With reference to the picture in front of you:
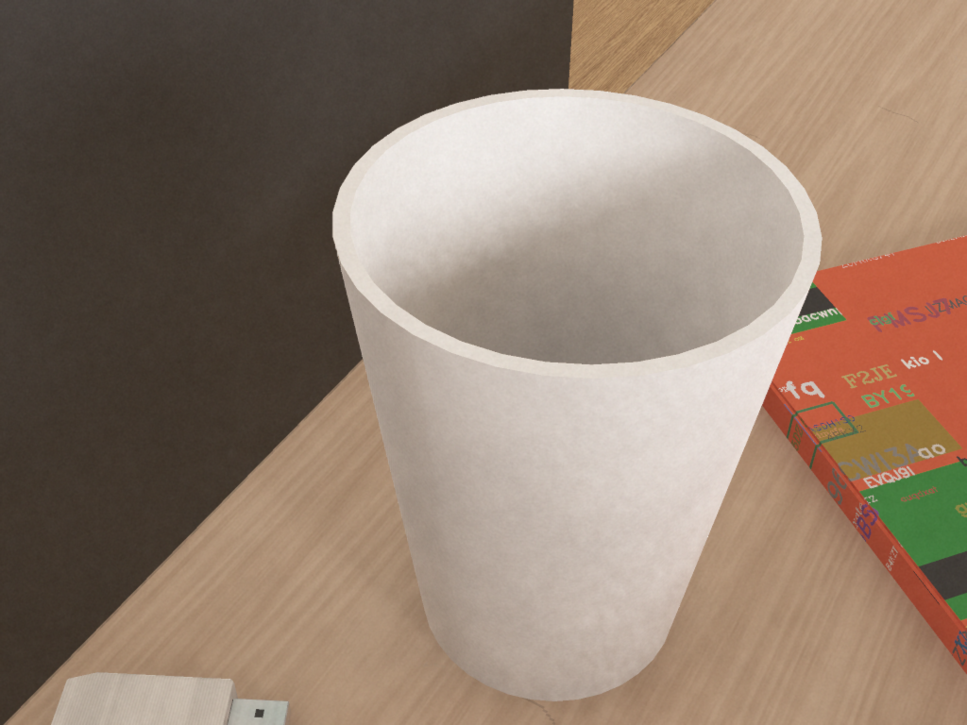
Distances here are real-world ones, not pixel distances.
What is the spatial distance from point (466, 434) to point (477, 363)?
0.019 m

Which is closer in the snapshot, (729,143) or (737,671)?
(729,143)

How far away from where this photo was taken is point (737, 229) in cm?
23.2

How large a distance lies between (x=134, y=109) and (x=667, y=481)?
264 millimetres

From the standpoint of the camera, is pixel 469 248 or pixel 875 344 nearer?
pixel 469 248

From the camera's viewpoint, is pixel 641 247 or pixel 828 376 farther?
pixel 828 376

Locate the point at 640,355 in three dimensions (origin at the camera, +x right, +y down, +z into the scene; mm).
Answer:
(35, -2, 266)

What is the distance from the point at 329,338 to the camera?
56.6 cm

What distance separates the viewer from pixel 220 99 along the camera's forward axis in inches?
17.11

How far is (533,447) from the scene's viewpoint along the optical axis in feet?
0.632

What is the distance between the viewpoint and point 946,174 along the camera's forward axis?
0.412 meters

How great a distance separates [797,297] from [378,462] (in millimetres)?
147

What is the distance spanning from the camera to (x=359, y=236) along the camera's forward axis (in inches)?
8.45

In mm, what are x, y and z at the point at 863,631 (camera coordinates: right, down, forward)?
(87, 61, 275)

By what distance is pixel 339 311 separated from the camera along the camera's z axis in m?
0.566

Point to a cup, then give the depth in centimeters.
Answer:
[580,270], 26.1 centimeters

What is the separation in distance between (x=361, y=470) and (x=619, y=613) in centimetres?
9.7

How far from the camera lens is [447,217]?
244 millimetres
